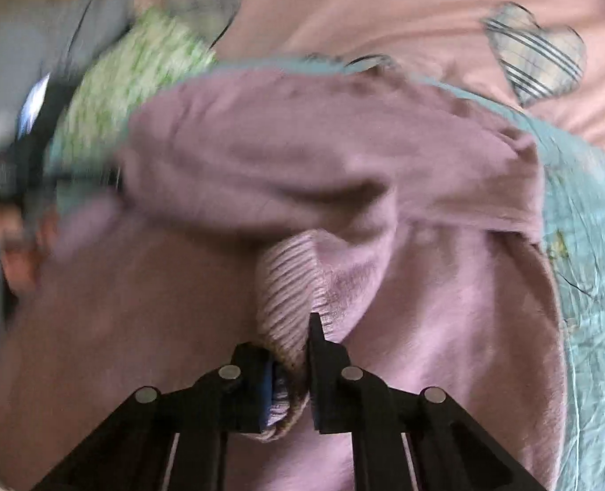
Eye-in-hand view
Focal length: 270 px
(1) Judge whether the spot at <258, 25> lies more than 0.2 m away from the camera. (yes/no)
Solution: Yes.
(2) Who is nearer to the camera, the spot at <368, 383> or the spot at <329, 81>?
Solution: spot at <368, 383>
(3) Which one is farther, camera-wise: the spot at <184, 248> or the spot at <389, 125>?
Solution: spot at <389, 125>
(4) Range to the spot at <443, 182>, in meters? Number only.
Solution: 0.228
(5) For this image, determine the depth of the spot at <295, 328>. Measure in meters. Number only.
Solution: 0.103
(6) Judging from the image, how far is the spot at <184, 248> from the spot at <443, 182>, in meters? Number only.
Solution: 0.238
